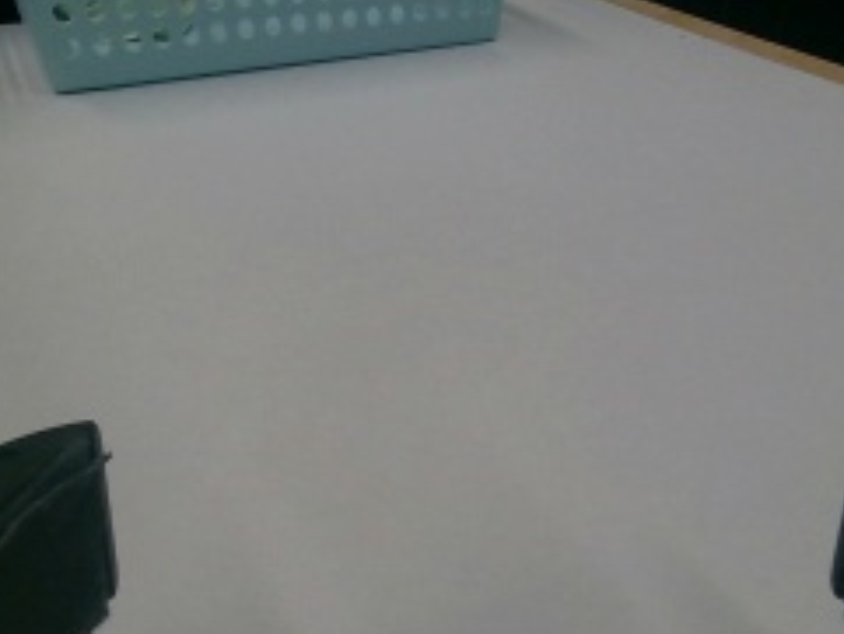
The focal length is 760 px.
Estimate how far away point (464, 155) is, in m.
0.35
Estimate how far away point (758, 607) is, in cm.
16.3
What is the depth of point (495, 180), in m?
0.33
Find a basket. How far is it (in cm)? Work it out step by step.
Location: (267, 26)
Opposite edges: (33, 36), (495, 36)
Size in the image = 495 − 33 = 462 px
Physical size ≈ 26.6 cm
Distance = focal length × physical size ÷ size in the image = 760 × 26.6 ÷ 462 = 43.8 cm
